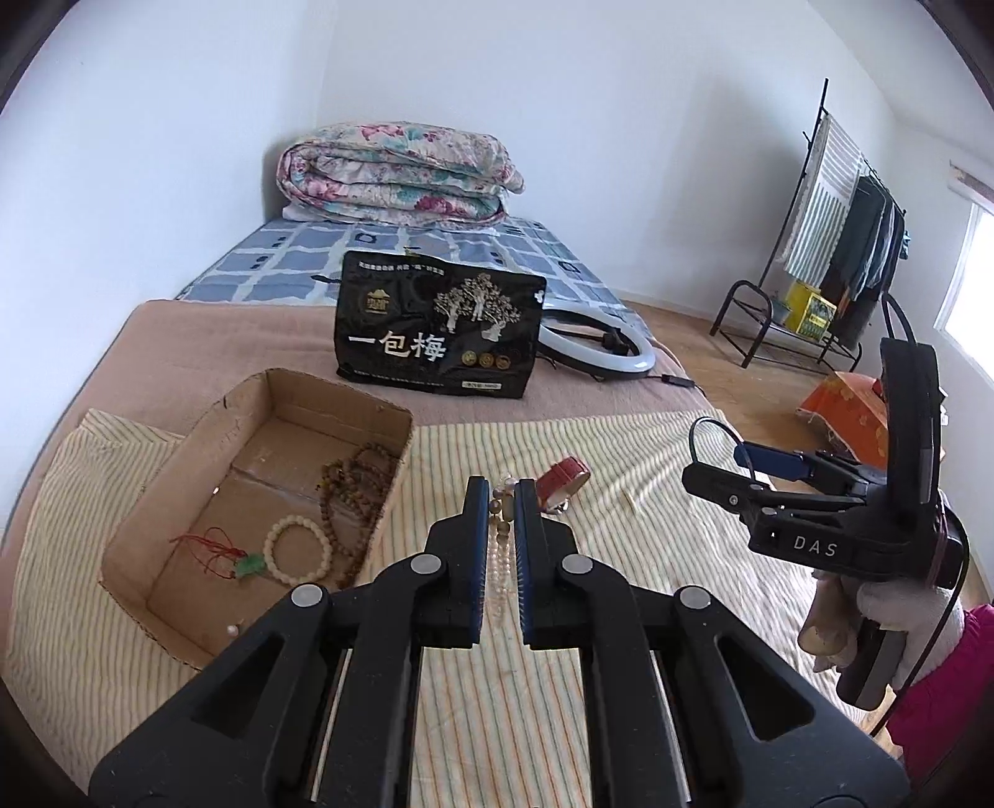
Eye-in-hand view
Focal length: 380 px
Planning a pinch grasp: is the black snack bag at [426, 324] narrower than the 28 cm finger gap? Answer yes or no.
yes
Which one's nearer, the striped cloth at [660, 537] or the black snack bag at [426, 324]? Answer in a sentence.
The striped cloth is nearer the lens.
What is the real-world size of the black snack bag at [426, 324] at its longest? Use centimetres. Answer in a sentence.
It's 23.2 cm long.
